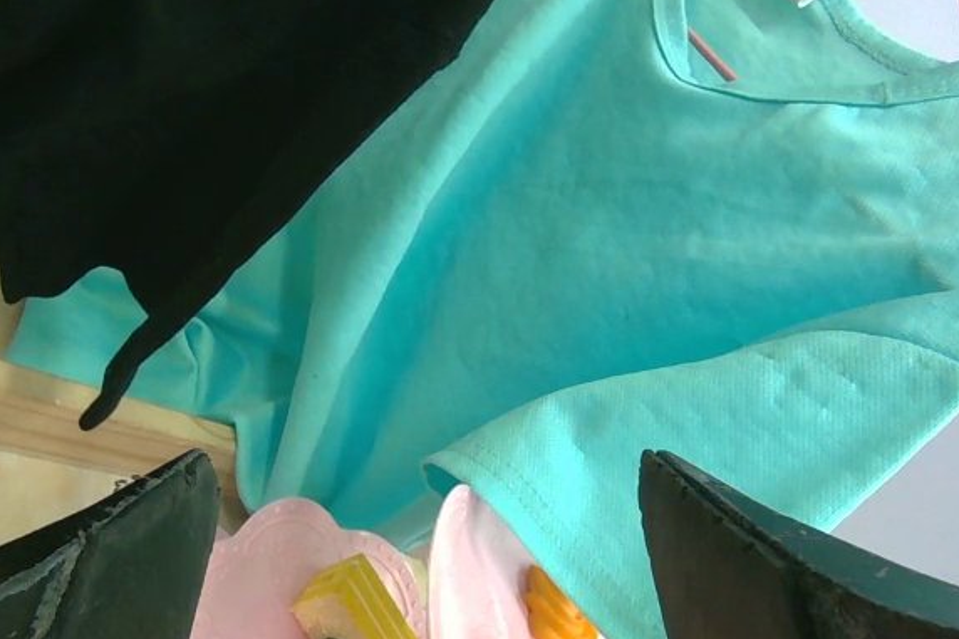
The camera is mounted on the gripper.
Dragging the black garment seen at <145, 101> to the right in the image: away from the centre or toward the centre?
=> toward the centre
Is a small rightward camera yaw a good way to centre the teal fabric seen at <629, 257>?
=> yes
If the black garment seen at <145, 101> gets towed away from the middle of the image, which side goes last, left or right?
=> right
